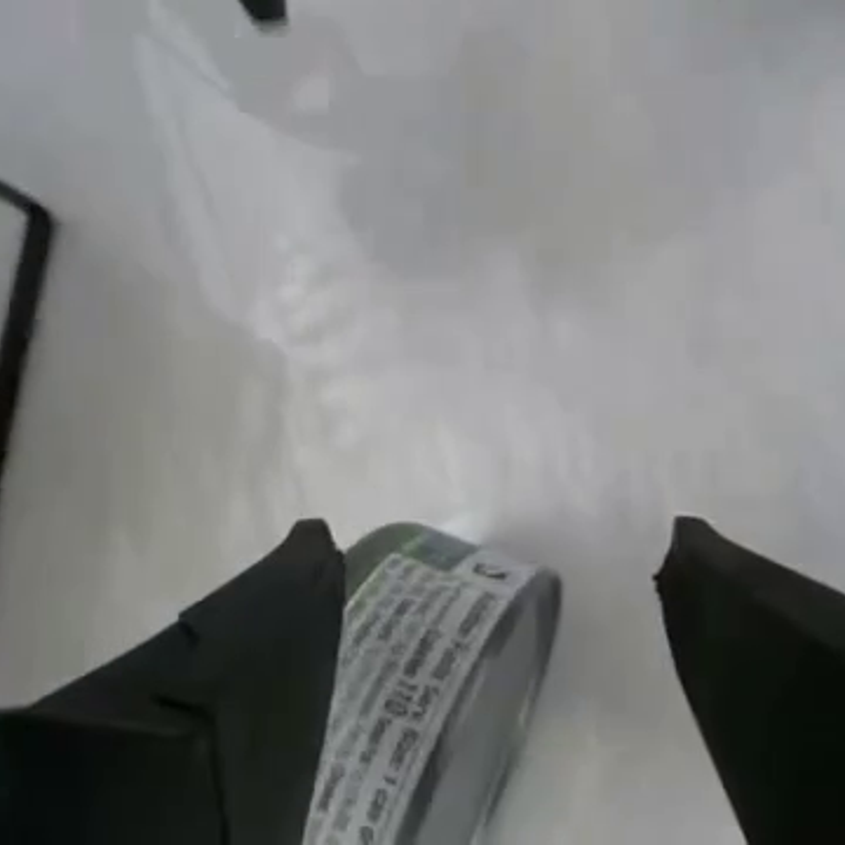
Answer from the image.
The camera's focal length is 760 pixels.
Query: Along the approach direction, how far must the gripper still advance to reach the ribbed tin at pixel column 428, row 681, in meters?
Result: 0.015 meters.
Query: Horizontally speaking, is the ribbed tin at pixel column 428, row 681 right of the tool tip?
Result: No.
